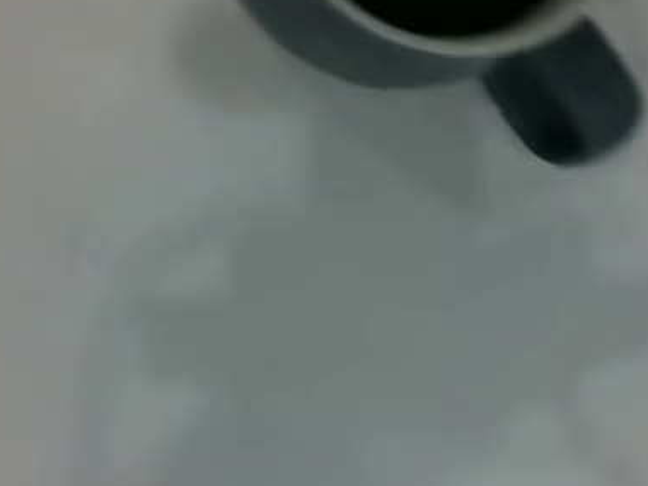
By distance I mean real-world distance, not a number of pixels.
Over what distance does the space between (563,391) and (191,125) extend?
14.5cm

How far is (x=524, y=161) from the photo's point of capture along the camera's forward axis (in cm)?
32.0

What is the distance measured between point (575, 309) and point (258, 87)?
122mm

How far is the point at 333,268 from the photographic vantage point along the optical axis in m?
0.31

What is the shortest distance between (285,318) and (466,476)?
0.263 ft

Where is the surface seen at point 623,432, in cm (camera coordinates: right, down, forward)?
(9.8, 6.2, 33.9)

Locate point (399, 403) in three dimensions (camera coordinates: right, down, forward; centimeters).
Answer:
(2.4, 5.1, 32.4)

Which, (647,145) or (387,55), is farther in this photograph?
(647,145)

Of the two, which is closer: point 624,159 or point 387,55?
point 387,55

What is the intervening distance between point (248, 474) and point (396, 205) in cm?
9.5

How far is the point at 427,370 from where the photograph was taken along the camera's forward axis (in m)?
0.32

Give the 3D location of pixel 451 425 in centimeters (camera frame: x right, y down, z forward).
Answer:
(4.1, 5.8, 32.8)

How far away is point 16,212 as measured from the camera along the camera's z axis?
0.30 metres

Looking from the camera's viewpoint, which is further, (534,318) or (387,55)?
(534,318)

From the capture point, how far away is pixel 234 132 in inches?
11.98

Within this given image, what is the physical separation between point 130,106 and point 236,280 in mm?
59

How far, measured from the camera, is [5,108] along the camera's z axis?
0.29 m

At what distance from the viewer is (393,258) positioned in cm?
31.7

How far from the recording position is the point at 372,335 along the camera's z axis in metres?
0.32

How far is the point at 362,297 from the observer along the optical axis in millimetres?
317

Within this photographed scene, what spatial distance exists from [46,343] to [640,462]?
0.19 metres
